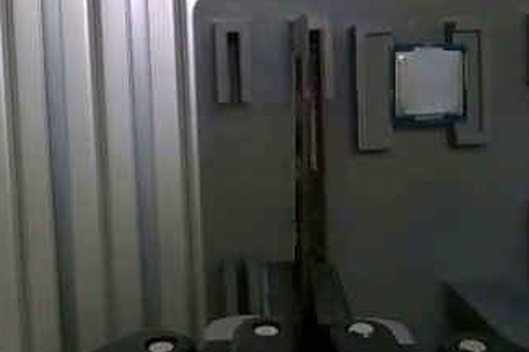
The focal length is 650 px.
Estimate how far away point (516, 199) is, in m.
0.312
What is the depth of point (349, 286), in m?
0.306
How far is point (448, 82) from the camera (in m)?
0.295
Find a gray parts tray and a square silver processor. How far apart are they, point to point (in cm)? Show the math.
Gray parts tray: at (427, 202), depth ≈ 30.8 cm
Square silver processor: at (432, 72), depth ≈ 29.4 cm
Offset across the image ≈ 6.2 cm
Depth offset = 30.8 - 29.4 = 1.4 cm
Total distance = √(offset across the image² + depth offset²) = √(6.2² + 1.4²) = 6.4 cm
